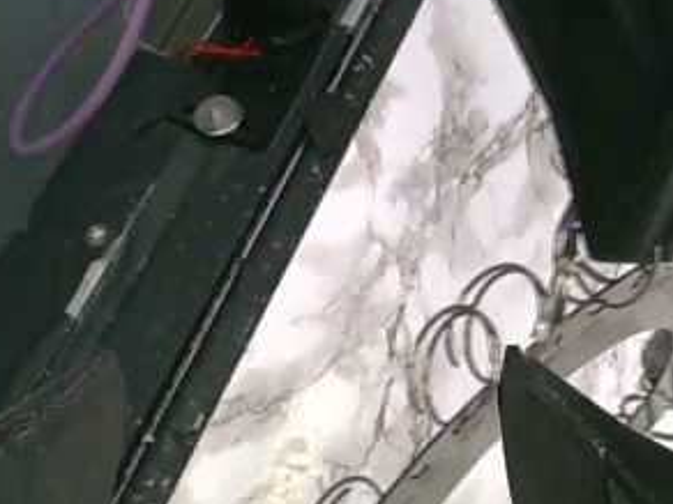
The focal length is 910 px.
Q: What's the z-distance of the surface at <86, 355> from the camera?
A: 47 centimeters
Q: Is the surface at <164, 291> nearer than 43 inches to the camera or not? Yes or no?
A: Yes
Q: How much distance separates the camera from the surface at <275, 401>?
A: 45 centimeters
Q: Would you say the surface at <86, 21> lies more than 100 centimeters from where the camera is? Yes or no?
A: No
